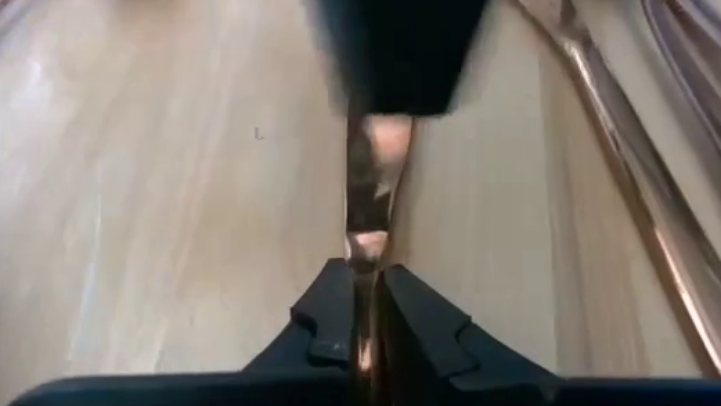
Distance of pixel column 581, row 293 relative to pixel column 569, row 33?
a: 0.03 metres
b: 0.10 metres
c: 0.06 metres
b
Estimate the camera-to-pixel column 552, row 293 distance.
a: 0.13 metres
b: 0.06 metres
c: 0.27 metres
a
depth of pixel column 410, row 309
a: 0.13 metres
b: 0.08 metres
b
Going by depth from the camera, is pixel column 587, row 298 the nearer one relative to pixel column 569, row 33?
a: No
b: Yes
b
